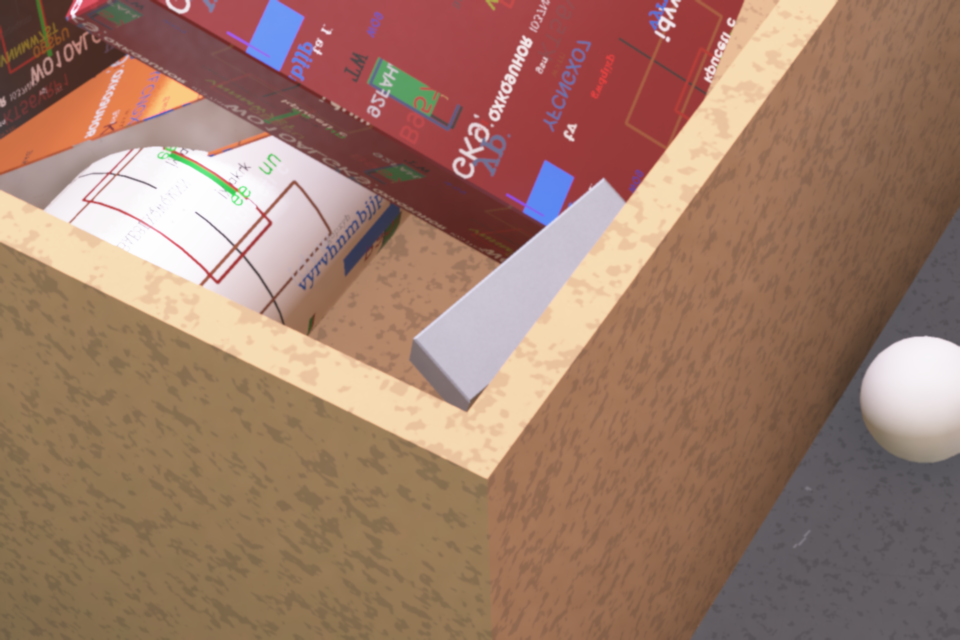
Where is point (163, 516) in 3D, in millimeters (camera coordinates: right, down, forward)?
(-75, 46, 493)

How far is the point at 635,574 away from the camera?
53.4cm

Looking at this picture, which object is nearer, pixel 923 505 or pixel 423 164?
pixel 423 164

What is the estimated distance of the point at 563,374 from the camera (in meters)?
0.415

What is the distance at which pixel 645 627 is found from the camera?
1.866 feet

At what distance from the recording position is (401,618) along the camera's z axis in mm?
461

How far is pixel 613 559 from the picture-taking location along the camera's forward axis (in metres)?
0.508

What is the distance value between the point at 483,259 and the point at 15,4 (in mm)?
188

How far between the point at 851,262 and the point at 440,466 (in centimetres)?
24.4

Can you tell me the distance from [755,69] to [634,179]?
127 millimetres

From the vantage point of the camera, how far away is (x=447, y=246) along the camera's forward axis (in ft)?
2.384

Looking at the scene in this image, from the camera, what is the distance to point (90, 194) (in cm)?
62.9

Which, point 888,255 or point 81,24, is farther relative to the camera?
point 888,255

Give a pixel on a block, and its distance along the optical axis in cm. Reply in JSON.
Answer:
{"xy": [509, 302], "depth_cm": 54.7}

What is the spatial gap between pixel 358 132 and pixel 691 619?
0.178m

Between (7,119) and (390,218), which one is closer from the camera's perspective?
(7,119)

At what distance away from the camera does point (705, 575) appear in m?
0.610

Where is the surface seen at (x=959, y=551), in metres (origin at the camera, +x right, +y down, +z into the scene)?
(0.149, 0.072, 0.646)
